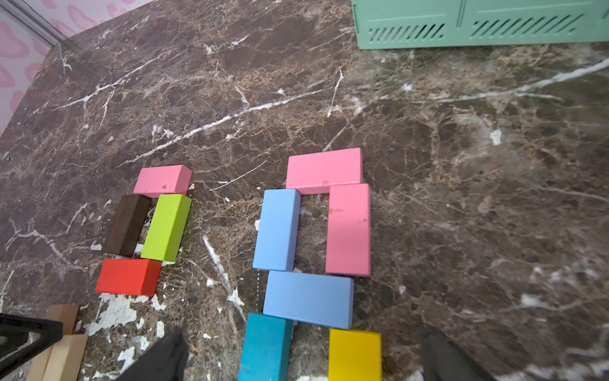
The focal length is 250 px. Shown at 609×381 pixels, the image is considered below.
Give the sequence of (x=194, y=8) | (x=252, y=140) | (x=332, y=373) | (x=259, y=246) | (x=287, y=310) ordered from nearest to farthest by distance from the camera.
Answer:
(x=332, y=373)
(x=287, y=310)
(x=259, y=246)
(x=252, y=140)
(x=194, y=8)

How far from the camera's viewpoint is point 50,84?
0.503 metres

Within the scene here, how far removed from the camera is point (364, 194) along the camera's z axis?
6.94 inches

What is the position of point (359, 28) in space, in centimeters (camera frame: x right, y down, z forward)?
(5.0, -13.7, 22.9)

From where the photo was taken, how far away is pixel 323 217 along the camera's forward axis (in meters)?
0.197

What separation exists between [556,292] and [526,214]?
1.70 inches

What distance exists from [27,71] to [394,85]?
822 mm

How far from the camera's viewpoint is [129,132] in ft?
1.110

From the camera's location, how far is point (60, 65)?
51.9 centimetres

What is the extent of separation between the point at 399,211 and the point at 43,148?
56.6 centimetres

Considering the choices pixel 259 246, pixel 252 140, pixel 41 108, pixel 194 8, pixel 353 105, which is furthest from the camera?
pixel 41 108

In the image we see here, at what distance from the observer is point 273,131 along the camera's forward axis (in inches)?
9.79

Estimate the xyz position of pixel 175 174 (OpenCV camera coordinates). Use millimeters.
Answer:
(-134, -15, 253)

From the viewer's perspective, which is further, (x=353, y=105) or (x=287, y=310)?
(x=353, y=105)

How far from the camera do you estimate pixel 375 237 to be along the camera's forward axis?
178mm

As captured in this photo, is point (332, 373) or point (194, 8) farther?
point (194, 8)

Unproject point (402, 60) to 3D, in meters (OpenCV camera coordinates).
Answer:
(0.088, -0.108, 0.227)

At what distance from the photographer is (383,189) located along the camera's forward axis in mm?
189

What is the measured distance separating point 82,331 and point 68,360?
0.087ft

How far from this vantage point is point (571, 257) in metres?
0.138

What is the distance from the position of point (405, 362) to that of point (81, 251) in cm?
35.2

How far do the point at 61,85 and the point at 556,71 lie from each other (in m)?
0.728
